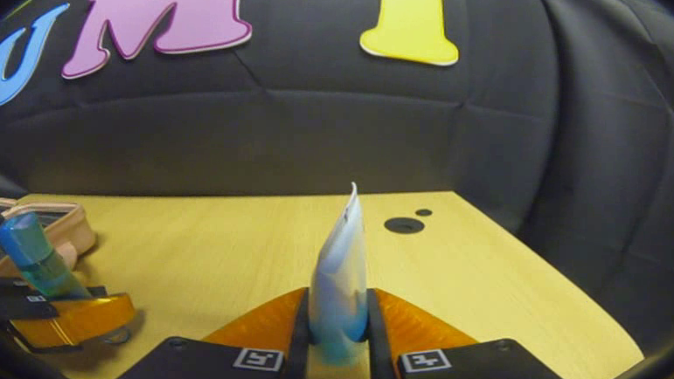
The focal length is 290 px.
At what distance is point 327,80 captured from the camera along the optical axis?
1.289ft

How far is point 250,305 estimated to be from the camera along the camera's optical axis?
0.737ft

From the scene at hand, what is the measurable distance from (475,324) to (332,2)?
19.65 inches

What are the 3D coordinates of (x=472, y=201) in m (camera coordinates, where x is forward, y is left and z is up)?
(0.541, -0.287, -0.028)

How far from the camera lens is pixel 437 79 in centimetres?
41.5

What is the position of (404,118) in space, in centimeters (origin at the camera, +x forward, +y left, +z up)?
(44.0, -11.2, 13.4)

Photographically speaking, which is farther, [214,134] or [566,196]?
[566,196]

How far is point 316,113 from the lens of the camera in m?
0.415

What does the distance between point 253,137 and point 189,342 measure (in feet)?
1.293

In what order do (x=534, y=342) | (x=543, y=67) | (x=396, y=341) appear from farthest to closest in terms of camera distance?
(x=543, y=67) > (x=534, y=342) > (x=396, y=341)

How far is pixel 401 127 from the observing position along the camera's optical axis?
44.7 centimetres

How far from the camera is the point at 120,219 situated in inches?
14.29

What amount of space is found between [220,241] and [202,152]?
186 mm

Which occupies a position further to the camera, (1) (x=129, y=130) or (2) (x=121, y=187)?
(2) (x=121, y=187)

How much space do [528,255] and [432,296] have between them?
161 millimetres

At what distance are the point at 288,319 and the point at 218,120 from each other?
1.264 feet

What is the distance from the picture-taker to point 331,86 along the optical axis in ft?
1.307

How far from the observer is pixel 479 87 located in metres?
0.432

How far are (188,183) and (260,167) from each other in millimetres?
144

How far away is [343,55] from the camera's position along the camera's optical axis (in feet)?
1.242

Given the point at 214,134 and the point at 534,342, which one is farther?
the point at 214,134

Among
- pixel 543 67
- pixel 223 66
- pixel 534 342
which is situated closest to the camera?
pixel 534 342

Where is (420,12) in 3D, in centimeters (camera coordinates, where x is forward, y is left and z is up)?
(36.0, -13.8, 33.4)
